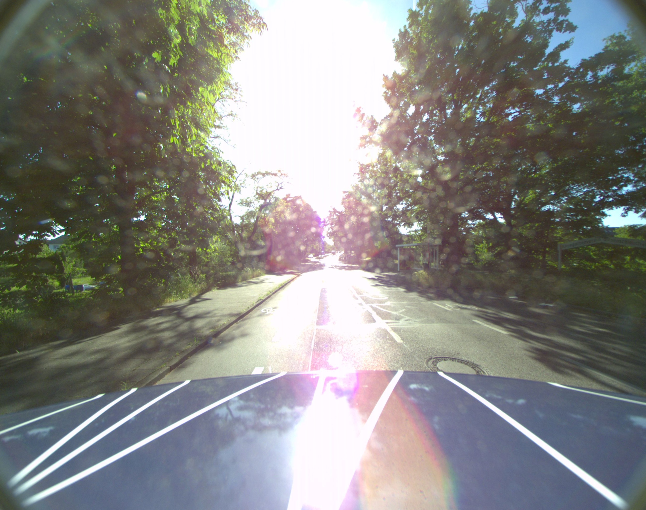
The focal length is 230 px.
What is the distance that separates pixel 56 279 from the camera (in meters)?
6.30

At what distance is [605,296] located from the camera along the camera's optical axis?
7.07 m

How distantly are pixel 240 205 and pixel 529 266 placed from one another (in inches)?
1116

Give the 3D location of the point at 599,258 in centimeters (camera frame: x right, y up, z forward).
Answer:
(2235, -8, 1844)

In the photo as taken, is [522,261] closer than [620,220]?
No

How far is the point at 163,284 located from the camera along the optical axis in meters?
9.38

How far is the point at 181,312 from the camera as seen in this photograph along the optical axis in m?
6.64

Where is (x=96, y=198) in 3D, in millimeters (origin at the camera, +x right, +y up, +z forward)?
(-6296, 1619, 6263)

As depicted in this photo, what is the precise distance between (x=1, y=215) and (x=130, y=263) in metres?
3.00

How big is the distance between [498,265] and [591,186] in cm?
1517

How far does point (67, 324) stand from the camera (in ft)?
15.6

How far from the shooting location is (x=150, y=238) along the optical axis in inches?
389

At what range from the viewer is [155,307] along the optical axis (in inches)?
270

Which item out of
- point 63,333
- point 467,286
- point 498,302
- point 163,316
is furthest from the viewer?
point 467,286

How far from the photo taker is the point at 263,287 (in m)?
11.8

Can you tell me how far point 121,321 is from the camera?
224 inches

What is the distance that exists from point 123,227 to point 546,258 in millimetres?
29551

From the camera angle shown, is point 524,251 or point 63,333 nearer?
point 63,333

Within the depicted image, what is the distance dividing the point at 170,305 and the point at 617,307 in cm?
1259

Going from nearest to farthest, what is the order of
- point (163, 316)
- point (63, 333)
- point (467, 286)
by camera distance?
1. point (63, 333)
2. point (163, 316)
3. point (467, 286)

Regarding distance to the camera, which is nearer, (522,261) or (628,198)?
(628,198)

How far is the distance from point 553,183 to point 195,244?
69.1ft

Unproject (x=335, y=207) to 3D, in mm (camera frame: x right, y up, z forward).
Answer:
(2363, 10346, 46611)
